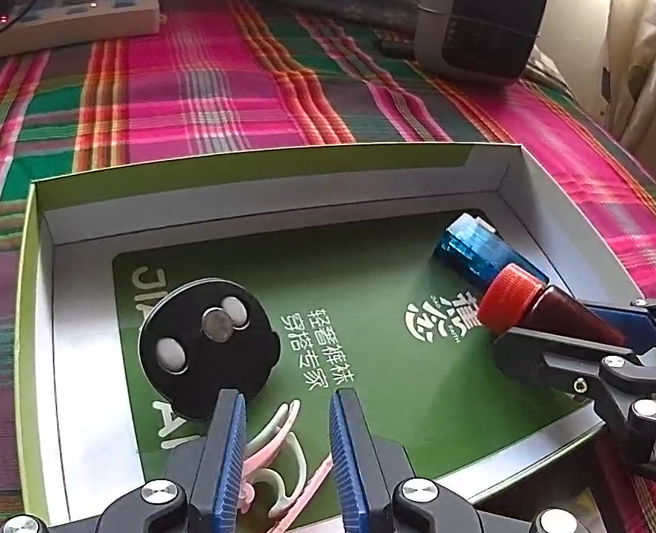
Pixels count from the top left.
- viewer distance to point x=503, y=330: 167 millimetres.
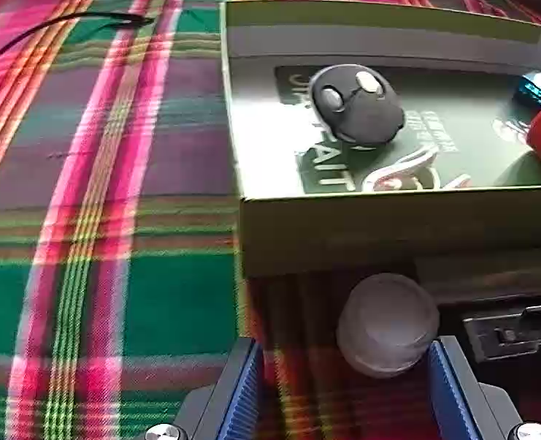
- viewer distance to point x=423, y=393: 122 millimetres.
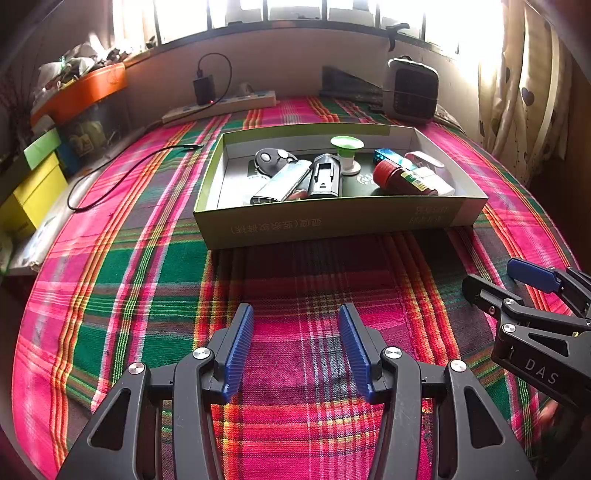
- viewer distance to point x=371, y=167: 226 millimetres.
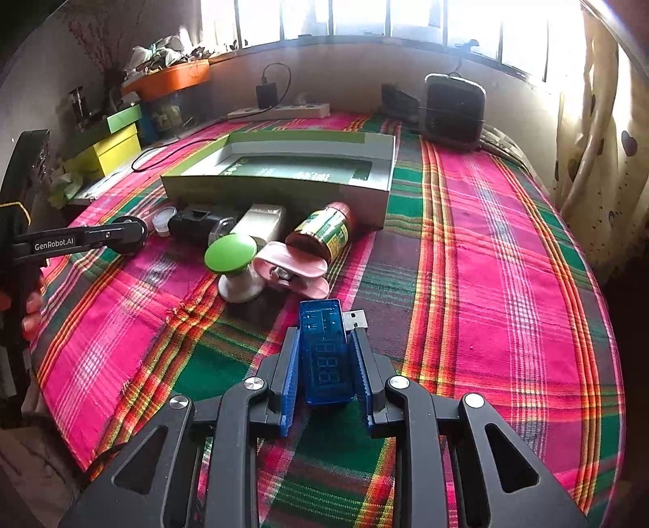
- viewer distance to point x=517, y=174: 312 millimetres.
